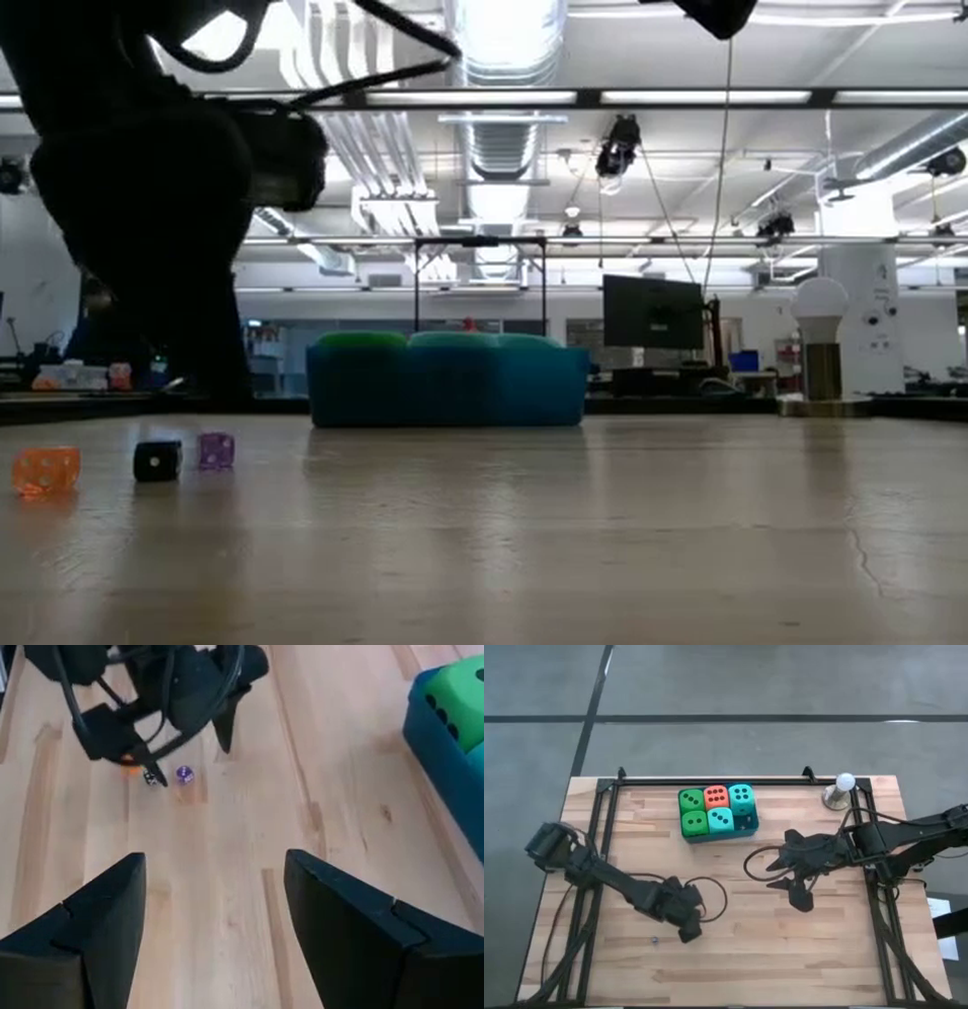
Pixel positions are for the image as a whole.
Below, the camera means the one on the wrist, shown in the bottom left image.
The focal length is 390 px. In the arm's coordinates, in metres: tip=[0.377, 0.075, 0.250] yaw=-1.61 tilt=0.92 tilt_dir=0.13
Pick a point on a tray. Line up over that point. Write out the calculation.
Tray: at (454, 748)
Spot straight below the gripper: (265, 983)
Gap right in the picture ~ 0.182 m
Gap up in the picture ~ 0.175 m
Picture right, in the arm's axes = (cos(yaw), sin(yaw)) = (cos(-1.61), sin(-1.61)) = (-0.039, -0.999)
Picture up, in the arm's axes = (-sin(yaw), cos(yaw)) = (0.999, -0.039)
Move = gap right * picture right + gap up * picture up = 0.182 * (-0.039, -0.999) + 0.175 * (0.999, -0.039) = (0.168, -0.189) m
Goal = tip + move = (0.377, 0.075) + (0.168, -0.189) = (0.545, -0.114) m
Distance to move = sqrt(0.168**2 + (-0.189)**2) = 0.253 m
Lined up to begin with (within 0.02 m)? 0.253 >= 0.02, so no
